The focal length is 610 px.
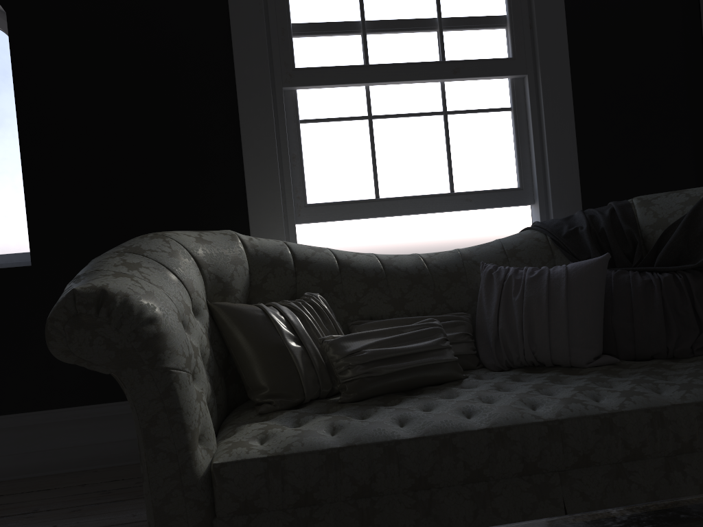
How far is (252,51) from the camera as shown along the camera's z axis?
316cm

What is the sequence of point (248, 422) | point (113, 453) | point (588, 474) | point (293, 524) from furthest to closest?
point (113, 453)
point (248, 422)
point (588, 474)
point (293, 524)

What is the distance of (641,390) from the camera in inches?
76.5

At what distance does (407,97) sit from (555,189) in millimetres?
967

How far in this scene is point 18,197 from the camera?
3463 millimetres

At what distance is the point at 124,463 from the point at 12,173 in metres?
1.75

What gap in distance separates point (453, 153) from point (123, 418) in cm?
229

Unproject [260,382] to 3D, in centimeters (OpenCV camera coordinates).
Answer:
(-32, 38, 214)

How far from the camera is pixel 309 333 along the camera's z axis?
2.31m

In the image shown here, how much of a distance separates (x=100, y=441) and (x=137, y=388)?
5.94 feet

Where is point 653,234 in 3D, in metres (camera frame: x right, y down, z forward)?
(1.33, -0.18, 2.68)

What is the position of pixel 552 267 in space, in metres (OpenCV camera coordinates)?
(0.92, -0.04, 2.78)

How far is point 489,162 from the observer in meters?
3.45

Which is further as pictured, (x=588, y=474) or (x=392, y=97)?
(x=392, y=97)

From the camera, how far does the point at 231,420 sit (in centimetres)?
208

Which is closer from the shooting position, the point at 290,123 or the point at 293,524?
the point at 293,524

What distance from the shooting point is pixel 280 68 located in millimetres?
3211

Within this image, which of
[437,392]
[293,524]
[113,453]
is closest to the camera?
[293,524]

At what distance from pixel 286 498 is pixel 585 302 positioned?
140 cm

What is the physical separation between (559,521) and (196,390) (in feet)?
4.07

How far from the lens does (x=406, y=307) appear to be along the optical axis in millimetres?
2680

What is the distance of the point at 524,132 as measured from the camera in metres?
3.45

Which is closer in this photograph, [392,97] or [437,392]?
[437,392]
